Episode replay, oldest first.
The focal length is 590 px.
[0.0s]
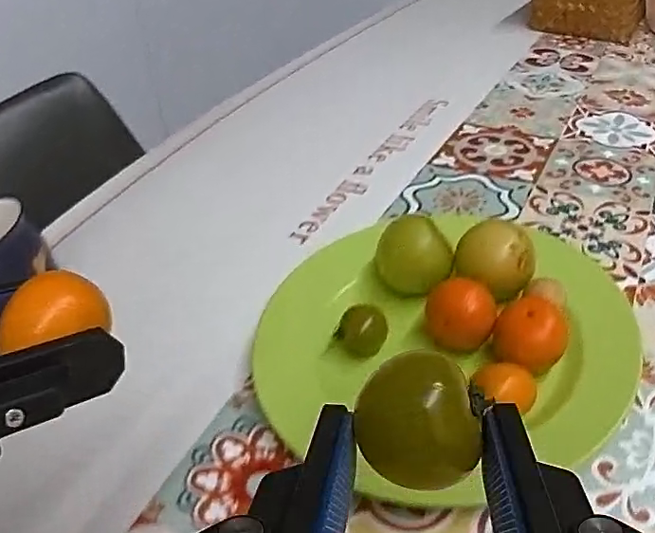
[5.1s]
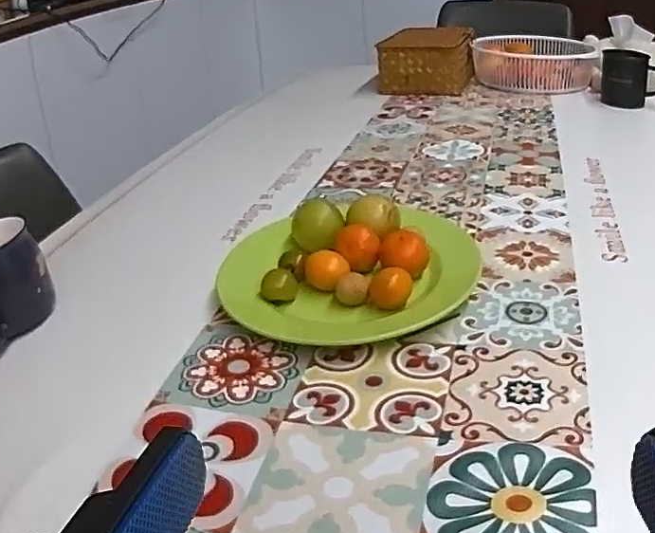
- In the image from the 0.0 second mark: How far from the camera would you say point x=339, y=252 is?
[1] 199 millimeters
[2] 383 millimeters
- 2
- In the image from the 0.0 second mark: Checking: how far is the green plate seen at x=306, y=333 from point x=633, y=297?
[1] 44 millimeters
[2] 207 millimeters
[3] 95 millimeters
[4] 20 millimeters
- 2
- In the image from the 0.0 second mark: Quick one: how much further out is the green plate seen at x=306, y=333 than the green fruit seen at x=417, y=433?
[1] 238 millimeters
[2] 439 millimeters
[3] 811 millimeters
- 1
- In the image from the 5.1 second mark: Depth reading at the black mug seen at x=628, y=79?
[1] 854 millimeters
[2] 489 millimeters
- 1
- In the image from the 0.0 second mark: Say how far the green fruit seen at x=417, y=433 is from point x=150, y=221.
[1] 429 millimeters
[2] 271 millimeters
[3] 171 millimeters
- 1
